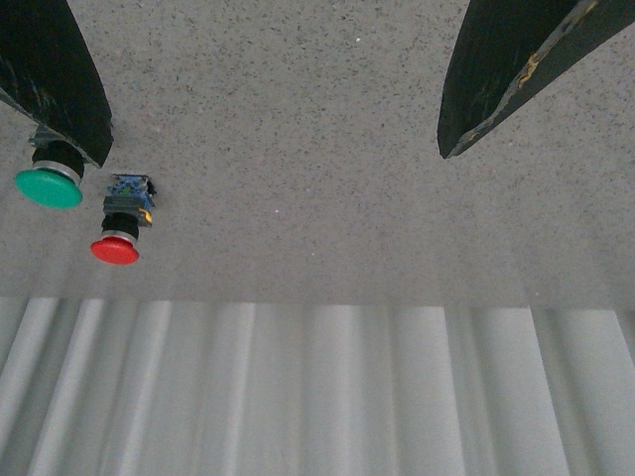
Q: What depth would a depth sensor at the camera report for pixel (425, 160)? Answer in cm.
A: 34.3
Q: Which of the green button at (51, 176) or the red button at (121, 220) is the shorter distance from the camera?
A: green button
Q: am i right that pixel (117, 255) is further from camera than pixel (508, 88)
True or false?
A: true
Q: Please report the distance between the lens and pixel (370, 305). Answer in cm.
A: 68.7
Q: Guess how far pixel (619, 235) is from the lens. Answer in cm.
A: 45.6
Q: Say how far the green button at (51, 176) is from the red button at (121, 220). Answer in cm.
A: 9.4
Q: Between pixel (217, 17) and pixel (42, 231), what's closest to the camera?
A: pixel (217, 17)
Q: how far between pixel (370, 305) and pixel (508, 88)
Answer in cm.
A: 63.7
